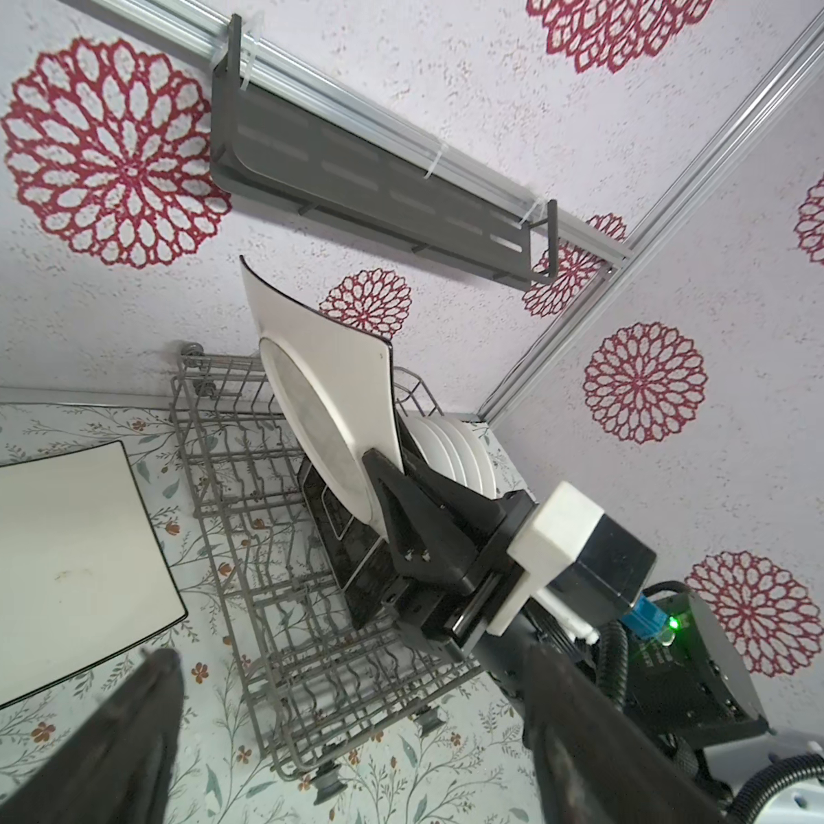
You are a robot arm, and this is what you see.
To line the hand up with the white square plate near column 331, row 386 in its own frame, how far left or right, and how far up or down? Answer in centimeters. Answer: 1.5 cm left and 3.1 cm down
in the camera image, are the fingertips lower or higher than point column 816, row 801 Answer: higher
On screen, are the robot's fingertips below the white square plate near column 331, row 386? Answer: yes
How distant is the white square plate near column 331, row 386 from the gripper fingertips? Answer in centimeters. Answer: approx. 20.8 cm
